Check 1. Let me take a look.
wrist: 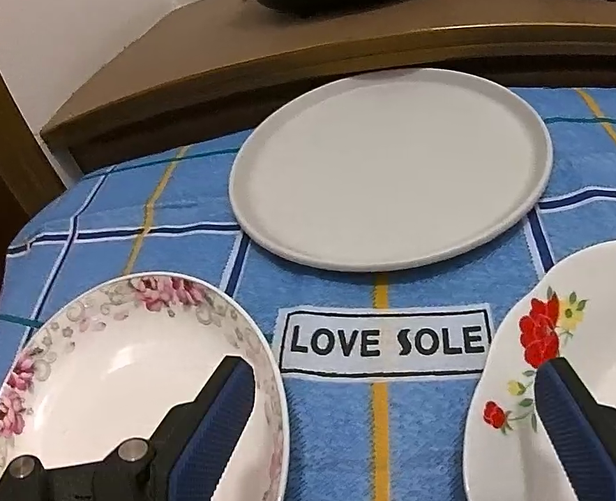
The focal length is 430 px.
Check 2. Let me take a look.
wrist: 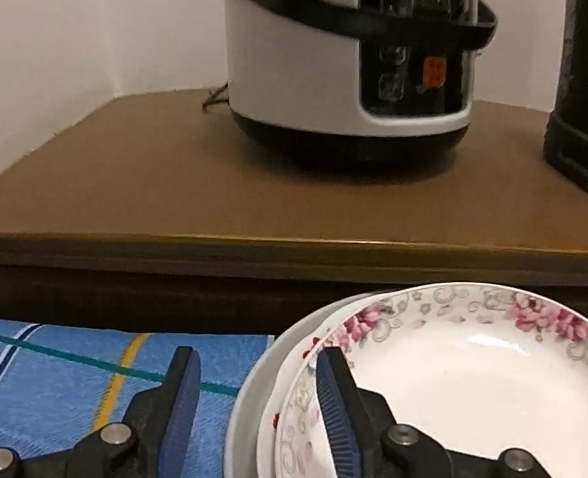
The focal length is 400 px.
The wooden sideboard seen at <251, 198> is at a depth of 26.1 centimetres.
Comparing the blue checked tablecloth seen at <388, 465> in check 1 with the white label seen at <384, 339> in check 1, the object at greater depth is the white label.
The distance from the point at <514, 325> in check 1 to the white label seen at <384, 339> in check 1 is 6.0 centimetres.
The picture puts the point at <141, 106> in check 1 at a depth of 37.2 centimetres.
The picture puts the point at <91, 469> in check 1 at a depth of 7.5 centimetres.
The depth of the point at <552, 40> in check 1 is 26.9 centimetres.
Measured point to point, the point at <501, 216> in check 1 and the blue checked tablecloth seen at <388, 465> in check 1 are 13.4 centimetres apart.
